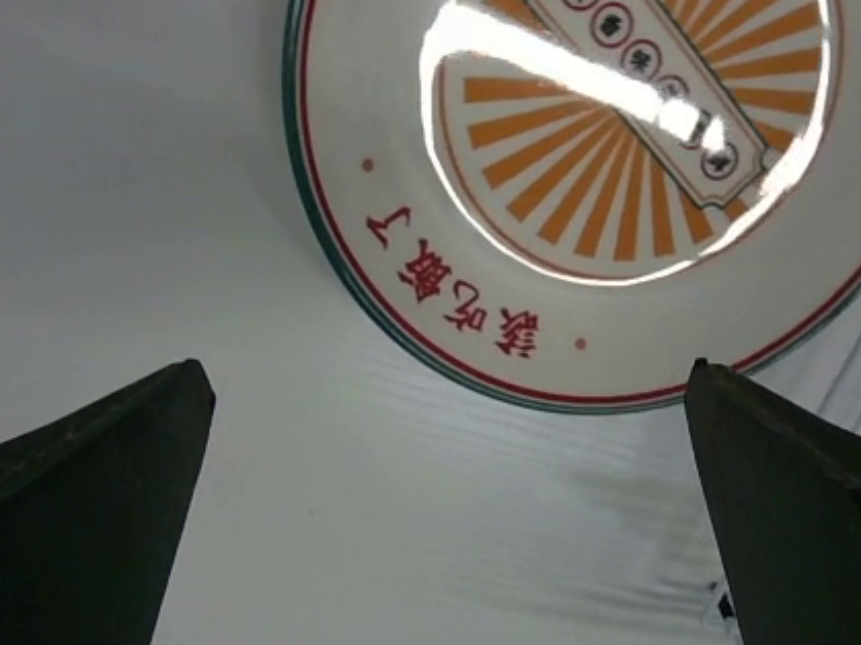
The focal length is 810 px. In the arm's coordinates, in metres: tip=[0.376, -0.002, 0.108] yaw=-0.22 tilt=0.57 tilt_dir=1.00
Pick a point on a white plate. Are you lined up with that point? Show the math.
White plate: pixel (629, 42)
Where the gripper would land: (390, 246)
Error right in the image ≈ 0.072 m
Error up in the image ≈ 0.054 m
Image right, in the arm's axes = (cos(yaw), sin(yaw)) = (cos(-0.22), sin(-0.22)) = (0.976, -0.218)
Image up, in the arm's axes = (-sin(yaw), cos(yaw)) = (0.218, 0.976)
Move = error right × image right + error up × image up = 0.072 × (0.976, -0.218) + 0.054 × (0.218, 0.976) = (0.082, 0.037) m
Target = tip + move = (0.376, -0.002) + (0.082, 0.037) = (0.458, 0.035) m
Length of the move = √(0.082² + 0.037²) = 0.090 m
Lined up (within 0.02 m)? 0.090 ≥ 0.02, so no
